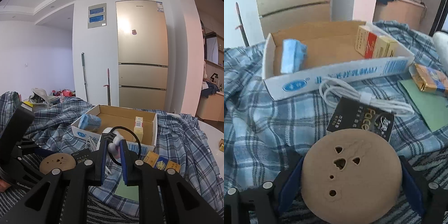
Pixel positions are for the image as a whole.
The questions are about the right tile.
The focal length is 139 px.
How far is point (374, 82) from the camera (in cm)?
21.3
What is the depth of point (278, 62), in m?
0.220
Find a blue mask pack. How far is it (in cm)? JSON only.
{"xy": [293, 55], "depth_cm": 13.5}
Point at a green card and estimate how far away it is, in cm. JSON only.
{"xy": [429, 105], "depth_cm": 18.7}
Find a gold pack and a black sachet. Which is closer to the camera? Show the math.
Gold pack: pixel (431, 78), depth ≈ 19.6 cm
Black sachet: pixel (361, 118), depth ≈ 14.1 cm
Depths: 14.1 < 19.6
Closer to the camera: black sachet
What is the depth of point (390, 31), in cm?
31.9
